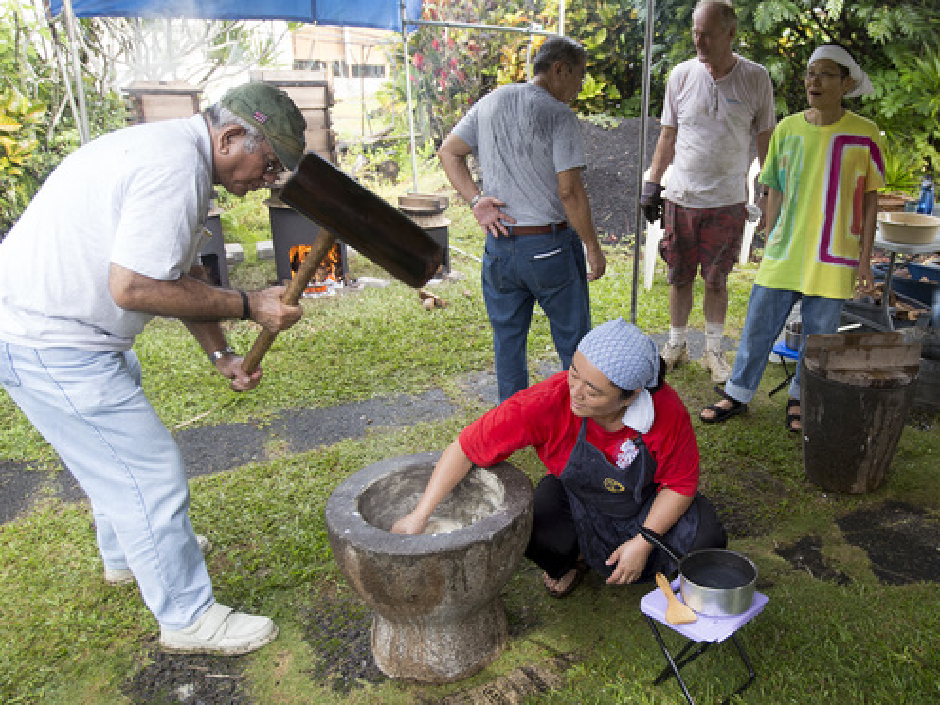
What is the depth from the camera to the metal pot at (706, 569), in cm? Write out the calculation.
Edges: (639, 534), (756, 567)
True size parallel to the image plane ≈ 37.9 cm
Apparent size = √((756 − 639)² + (567 − 534)²) = 122 px
Focal length ≈ 730 px
Depth = focal length × true size / apparent size = 730 × 37.9 / 122 = 226.8 cm
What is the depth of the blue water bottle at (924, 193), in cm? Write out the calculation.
Edges: (930, 176), (924, 214)
True size parallel to the image plane ≈ 30.0 cm
Apparent size = √((930 − 924)² + (214 − 176)²) = 38 px
Depth = focal length × true size / apparent size = 730 × 30.0 / 38 = 576.3 cm
